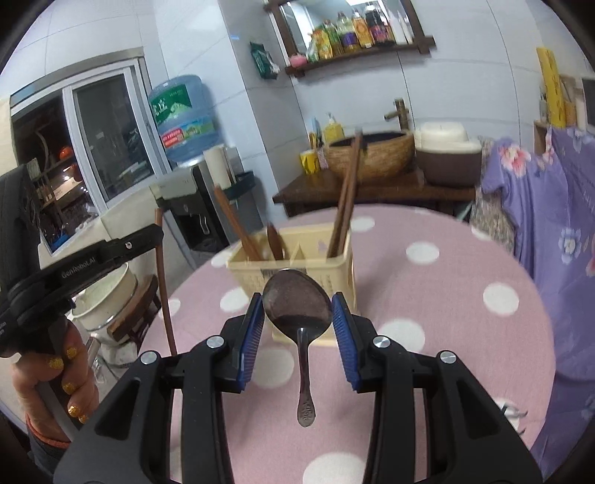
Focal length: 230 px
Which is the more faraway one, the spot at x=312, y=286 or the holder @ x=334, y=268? The holder @ x=334, y=268.
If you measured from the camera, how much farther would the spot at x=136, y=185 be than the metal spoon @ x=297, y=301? 78.3 cm.
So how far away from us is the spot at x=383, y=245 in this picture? 46.1 cm.
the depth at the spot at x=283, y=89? 98.1 cm.
